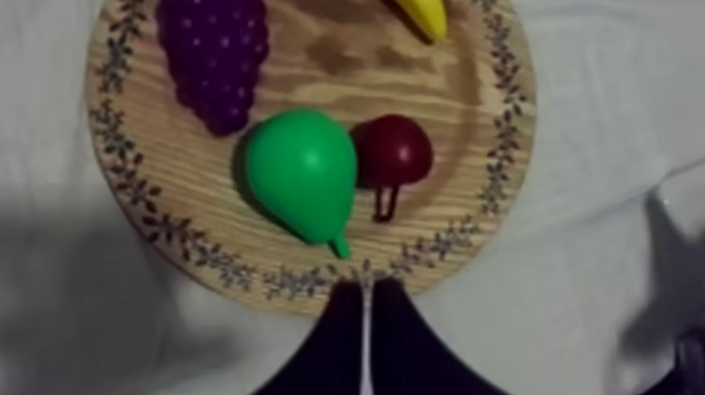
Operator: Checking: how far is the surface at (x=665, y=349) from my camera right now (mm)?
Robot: Roughly 465 mm.
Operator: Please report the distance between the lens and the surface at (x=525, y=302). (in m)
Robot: Roughly 0.427 m.
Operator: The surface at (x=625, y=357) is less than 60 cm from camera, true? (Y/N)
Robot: Y.
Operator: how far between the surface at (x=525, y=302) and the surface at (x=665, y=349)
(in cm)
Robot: Roughly 17.5 cm.
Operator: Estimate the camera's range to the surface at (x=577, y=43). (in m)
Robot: Roughly 0.463 m.
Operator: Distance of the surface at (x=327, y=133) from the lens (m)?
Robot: Roughly 0.336 m.
